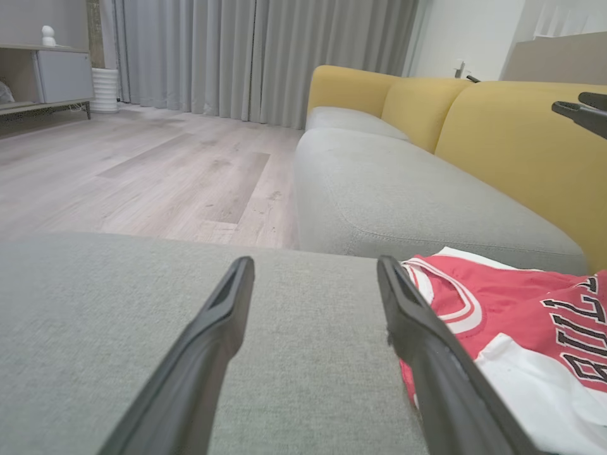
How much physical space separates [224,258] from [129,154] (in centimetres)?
180.2

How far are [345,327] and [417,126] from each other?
1.75 metres

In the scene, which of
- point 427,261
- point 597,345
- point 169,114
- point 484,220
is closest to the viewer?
point 597,345

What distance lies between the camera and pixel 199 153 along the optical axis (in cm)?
203.8

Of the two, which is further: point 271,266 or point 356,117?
point 356,117

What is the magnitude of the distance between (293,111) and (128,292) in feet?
11.39

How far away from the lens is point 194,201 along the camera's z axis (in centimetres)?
135.4

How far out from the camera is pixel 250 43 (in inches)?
125.71

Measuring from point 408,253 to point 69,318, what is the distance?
47.9 centimetres

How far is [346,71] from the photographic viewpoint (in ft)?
8.56

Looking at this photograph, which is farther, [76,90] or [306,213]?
[76,90]

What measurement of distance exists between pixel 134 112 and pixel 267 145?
1.45 m

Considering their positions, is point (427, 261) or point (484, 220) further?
point (484, 220)

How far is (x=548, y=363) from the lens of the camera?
0.21m

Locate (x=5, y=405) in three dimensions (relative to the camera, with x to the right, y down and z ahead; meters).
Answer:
(-0.169, 0.100, 0.166)

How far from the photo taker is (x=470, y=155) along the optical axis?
1.20 meters

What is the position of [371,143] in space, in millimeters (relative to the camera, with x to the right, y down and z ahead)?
(250, -308, 1135)

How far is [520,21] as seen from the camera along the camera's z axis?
1.47m

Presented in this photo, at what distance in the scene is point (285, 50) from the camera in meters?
3.22

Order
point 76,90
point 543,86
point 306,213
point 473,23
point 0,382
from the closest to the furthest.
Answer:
point 0,382 → point 306,213 → point 543,86 → point 473,23 → point 76,90

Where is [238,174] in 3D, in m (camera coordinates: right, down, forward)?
(-0.367, -0.297, 1.775)

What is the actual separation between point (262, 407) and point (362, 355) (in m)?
0.08

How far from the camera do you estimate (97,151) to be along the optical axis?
1791mm
